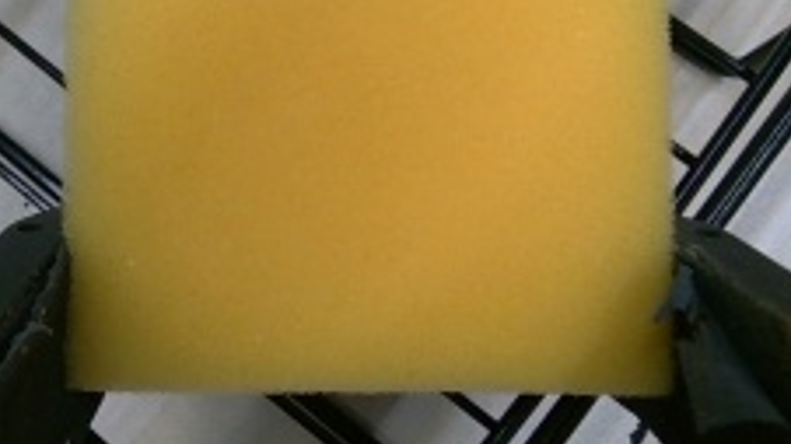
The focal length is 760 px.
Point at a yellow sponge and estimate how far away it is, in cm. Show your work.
Pixel: (369, 208)
Endpoints: (71, 96), (663, 96)
Size in pixels = 663 - 71 = 592 px
Actual size ~ 6.1 cm
Distance = focal length * actual size / size in pixels = 760 * 6.1 / 592 = 7.8 cm
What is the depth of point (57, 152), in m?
0.167
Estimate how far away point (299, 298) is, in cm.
7.6
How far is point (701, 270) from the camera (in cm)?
7.7
